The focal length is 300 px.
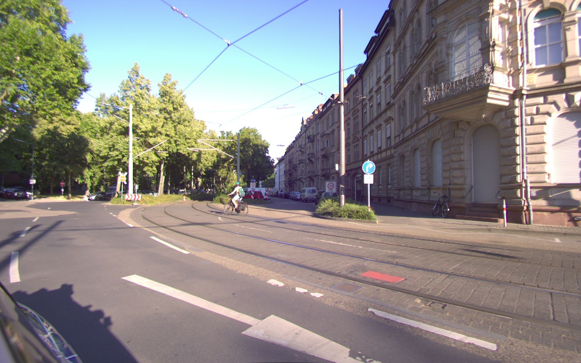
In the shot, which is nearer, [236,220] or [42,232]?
[42,232]

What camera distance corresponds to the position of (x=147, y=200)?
3138 centimetres

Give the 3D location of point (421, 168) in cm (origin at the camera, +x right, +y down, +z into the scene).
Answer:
(846, -75, 1893)

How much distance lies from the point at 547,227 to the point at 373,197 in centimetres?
2198

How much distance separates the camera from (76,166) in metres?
50.9

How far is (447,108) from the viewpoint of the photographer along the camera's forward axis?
12848mm

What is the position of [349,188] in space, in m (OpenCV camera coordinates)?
(8.97, 1.13, 42.97)

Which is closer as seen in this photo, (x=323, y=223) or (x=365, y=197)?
(x=323, y=223)

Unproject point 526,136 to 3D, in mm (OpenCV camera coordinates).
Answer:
(9147, -1621, 11467)

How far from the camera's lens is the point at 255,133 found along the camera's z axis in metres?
71.5

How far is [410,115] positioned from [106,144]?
31820 mm

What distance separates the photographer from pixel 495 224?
11.5m

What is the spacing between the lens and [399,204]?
23856 mm

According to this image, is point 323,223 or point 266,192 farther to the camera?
point 266,192

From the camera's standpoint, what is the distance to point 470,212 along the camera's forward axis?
43.4ft

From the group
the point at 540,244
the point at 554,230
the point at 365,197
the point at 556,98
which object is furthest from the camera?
the point at 365,197

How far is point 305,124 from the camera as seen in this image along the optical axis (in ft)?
256

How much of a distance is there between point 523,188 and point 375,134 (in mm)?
20825

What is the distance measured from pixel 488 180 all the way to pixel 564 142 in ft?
9.11

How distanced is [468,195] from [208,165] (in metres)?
61.5

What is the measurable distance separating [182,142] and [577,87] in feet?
127

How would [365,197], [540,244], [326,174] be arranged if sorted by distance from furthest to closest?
[326,174]
[365,197]
[540,244]

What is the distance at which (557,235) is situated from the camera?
9.75 metres
